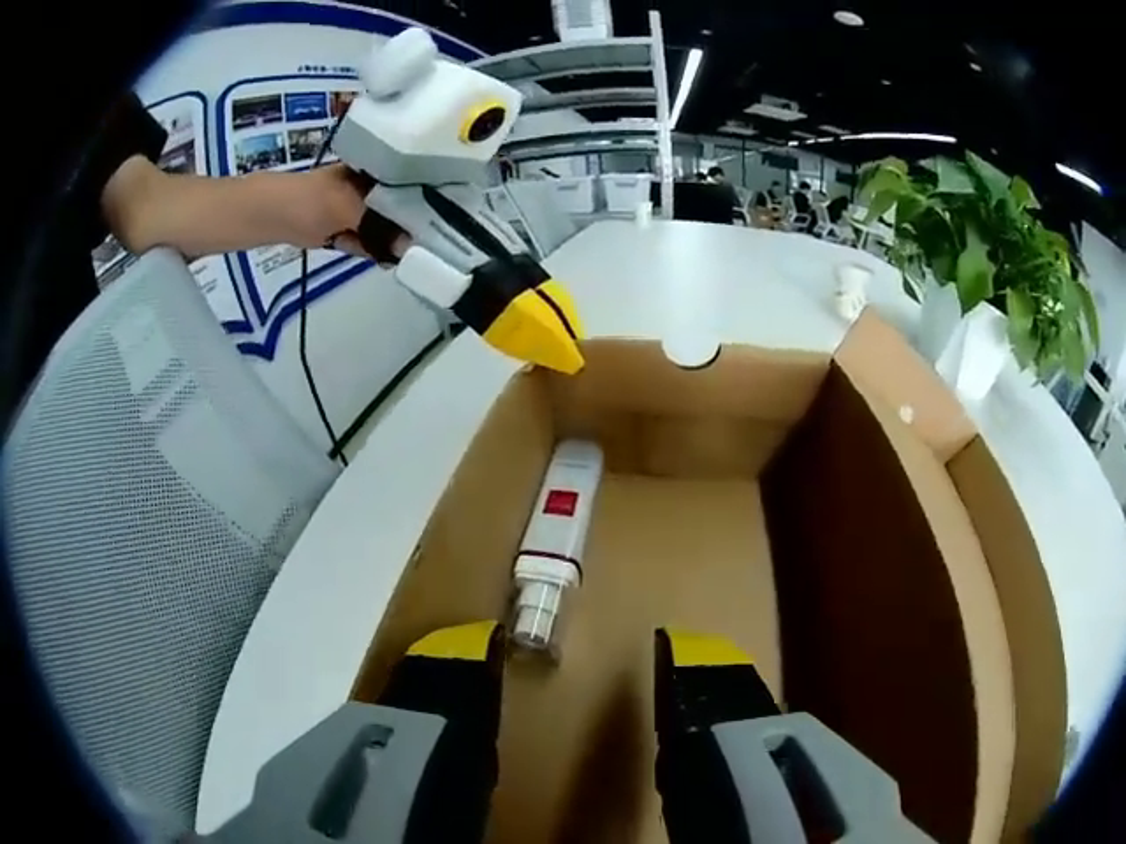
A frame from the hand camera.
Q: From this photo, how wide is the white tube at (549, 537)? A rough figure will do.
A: 3cm
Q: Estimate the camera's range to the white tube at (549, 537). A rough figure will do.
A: 16cm
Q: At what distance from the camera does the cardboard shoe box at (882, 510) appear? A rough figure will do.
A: 10cm
